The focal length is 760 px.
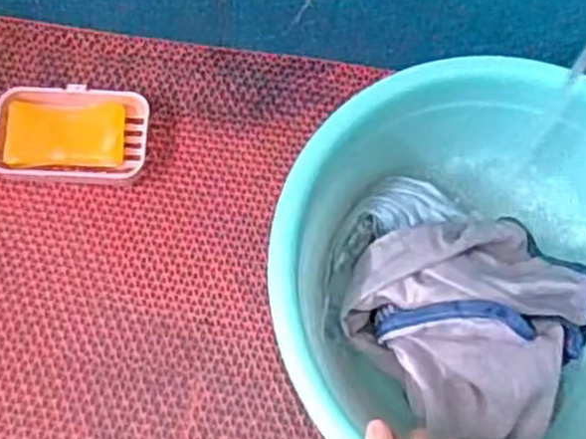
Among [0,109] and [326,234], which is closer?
[326,234]

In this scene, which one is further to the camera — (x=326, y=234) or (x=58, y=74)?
(x=58, y=74)

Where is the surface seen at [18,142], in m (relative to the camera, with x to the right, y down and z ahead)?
(-0.239, -0.067, 0.651)

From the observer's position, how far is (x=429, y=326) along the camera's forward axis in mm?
544

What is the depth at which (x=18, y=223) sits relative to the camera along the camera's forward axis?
0.648m

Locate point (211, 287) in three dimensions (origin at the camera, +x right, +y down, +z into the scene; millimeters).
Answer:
(-68, 55, 644)

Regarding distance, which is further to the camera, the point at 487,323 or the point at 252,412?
the point at 252,412

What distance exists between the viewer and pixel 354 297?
0.561 metres

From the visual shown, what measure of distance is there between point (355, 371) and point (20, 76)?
15.54 inches

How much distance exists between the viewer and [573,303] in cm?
58.3

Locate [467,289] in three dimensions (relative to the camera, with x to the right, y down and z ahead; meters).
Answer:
(0.121, 0.047, 0.547)

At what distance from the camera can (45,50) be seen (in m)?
0.679

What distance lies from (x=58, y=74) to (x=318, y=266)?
0.310m

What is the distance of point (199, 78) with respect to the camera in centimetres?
69.4

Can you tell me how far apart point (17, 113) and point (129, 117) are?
0.097 m

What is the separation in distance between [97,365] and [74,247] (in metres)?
0.101

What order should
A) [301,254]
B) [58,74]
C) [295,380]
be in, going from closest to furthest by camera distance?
[295,380] → [301,254] → [58,74]

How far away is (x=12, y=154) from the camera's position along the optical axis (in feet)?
2.132

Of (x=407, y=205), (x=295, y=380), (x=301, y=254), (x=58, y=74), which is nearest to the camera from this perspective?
(x=295, y=380)

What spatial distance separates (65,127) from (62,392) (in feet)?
0.718

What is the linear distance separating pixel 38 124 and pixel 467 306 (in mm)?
385

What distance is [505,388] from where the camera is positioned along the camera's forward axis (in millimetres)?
563

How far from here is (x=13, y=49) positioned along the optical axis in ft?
2.214
